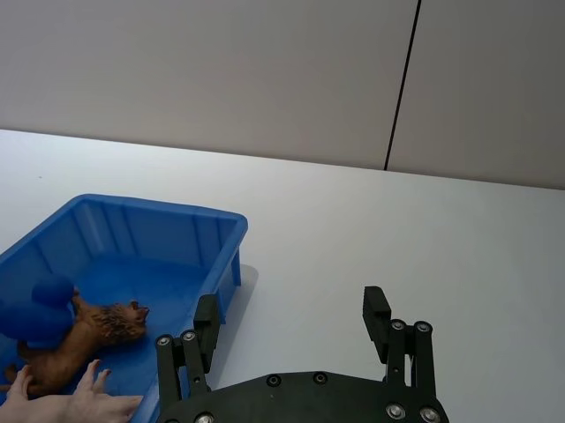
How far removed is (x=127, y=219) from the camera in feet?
1.123

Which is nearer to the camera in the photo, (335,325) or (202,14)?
(335,325)

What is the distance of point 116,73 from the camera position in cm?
54.4

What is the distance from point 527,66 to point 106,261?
1.785ft

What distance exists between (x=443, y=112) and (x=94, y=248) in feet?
1.544

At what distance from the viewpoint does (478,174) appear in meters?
0.519

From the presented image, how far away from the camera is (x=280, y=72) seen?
0.496 meters

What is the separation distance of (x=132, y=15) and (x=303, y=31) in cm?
24.6

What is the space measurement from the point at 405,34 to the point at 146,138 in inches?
17.19

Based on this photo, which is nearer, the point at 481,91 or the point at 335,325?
the point at 335,325

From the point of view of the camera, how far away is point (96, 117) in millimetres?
597

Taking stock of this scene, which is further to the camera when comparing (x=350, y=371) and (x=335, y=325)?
(x=335, y=325)

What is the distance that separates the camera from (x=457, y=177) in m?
0.529

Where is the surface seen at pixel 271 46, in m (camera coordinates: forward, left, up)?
(0.479, 0.014, 0.230)

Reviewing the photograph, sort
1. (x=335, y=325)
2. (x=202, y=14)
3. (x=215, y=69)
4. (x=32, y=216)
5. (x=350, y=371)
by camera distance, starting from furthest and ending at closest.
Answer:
(x=215, y=69) → (x=202, y=14) → (x=32, y=216) → (x=335, y=325) → (x=350, y=371)

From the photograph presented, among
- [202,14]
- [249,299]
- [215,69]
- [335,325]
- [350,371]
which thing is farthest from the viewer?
[215,69]

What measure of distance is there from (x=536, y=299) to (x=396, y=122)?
0.282m

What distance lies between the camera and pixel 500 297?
34.2cm

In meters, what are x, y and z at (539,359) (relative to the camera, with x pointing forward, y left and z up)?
(0.288, -0.216, -0.124)

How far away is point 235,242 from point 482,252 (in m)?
0.286

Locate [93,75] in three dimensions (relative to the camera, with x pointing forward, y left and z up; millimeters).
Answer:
(553, 303, 220)

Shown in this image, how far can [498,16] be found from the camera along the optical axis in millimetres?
404

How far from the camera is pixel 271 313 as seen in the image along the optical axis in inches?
12.70
